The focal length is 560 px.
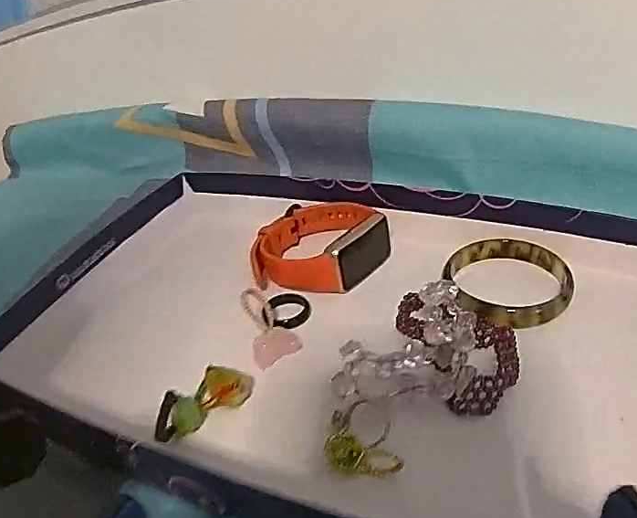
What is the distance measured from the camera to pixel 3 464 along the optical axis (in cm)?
11.5

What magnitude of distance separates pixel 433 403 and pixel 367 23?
0.873ft

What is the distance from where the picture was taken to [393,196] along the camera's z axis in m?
0.293

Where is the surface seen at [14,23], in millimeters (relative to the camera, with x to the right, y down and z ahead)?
(-328, -263, 502)

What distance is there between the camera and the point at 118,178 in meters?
0.469

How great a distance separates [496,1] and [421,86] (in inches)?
3.11

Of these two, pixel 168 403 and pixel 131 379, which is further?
pixel 131 379

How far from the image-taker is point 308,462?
18.4cm

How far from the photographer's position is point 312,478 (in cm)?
17.9

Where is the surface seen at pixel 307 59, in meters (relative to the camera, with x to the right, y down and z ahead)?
(-0.010, -0.145, 0.390)

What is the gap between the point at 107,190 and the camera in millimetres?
439

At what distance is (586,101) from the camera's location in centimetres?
31.4

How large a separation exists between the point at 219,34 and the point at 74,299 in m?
0.242

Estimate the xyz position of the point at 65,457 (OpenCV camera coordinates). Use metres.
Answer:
(-0.105, 0.076, 0.202)

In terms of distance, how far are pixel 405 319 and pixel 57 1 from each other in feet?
1.524

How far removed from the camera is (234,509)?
0.520 ft

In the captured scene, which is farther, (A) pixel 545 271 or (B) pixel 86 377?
(A) pixel 545 271

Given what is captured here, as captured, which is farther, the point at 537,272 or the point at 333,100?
the point at 333,100

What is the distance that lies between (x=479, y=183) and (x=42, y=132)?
1.437ft

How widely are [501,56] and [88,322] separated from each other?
0.287 m

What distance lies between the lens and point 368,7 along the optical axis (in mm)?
350

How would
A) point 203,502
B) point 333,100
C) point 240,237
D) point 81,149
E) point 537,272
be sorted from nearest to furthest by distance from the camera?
point 203,502, point 537,272, point 240,237, point 333,100, point 81,149

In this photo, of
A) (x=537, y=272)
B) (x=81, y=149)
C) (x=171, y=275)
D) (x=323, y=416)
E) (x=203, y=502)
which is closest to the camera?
(x=203, y=502)
